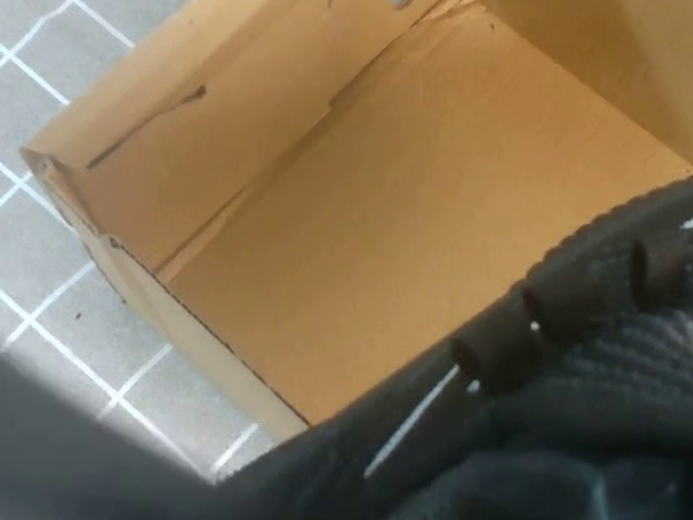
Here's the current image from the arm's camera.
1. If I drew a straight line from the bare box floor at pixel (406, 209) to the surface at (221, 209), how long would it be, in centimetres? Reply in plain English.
As the crow flies, the bare box floor at pixel (406, 209) to the surface at (221, 209) is 7.8 cm.
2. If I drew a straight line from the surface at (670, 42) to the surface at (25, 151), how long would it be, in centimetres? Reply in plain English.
As the crow flies, the surface at (670, 42) to the surface at (25, 151) is 23.7 cm.
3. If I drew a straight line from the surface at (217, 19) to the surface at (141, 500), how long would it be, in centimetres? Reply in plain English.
As the crow flies, the surface at (217, 19) to the surface at (141, 500) is 23.2 cm.
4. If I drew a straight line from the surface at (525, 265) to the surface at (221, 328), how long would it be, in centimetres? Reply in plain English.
As the crow flies, the surface at (525, 265) to the surface at (221, 328) is 12.8 cm.
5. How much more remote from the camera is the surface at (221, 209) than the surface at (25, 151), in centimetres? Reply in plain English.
Seen from the camera, the surface at (221, 209) lies further off than the surface at (25, 151) by about 12.2 cm.
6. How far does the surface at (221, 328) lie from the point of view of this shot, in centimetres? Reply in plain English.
In camera coordinates, the surface at (221, 328) has a depth of 41.1 cm.
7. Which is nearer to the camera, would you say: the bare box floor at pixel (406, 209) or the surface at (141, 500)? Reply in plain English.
Of the two, the bare box floor at pixel (406, 209) and the surface at (141, 500), the one nearest the camera is the surface at (141, 500).
